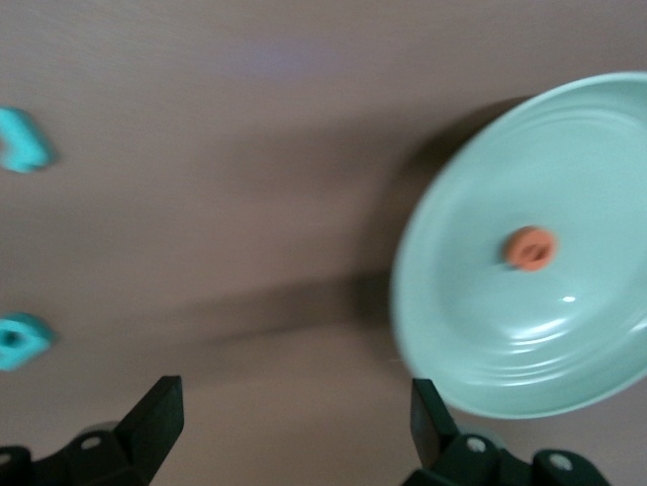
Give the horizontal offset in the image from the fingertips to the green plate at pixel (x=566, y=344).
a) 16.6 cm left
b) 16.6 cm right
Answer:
b
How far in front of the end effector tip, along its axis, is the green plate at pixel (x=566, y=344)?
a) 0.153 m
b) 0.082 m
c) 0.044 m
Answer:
b
